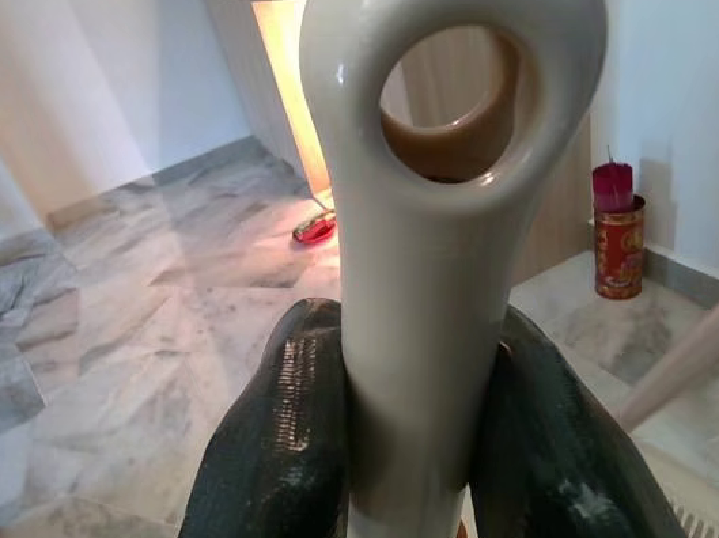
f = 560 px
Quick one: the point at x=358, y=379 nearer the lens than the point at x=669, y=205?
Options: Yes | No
Yes
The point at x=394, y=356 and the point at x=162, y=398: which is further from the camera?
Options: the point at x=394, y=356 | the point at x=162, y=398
the point at x=162, y=398
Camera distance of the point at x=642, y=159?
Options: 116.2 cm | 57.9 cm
116.2 cm
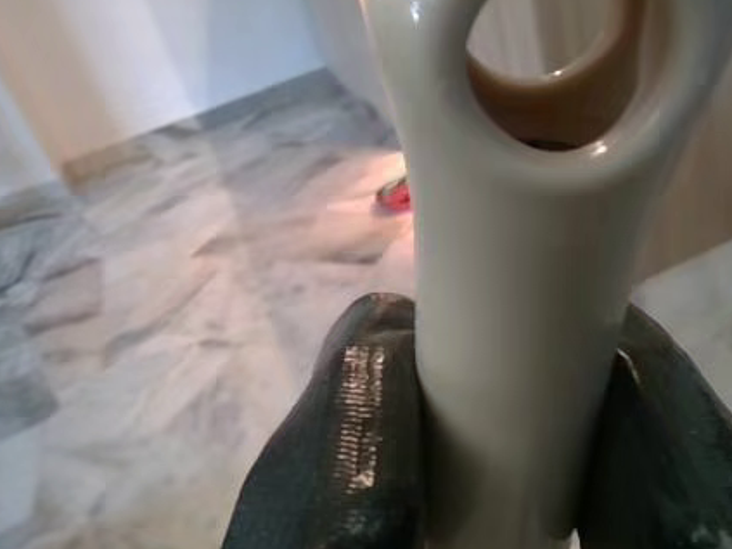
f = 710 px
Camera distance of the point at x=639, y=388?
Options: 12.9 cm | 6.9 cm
6.9 cm
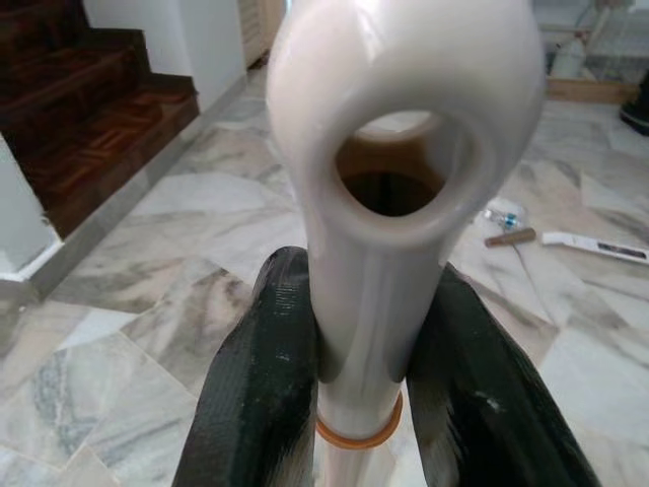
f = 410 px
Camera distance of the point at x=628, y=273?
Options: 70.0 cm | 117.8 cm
117.8 cm
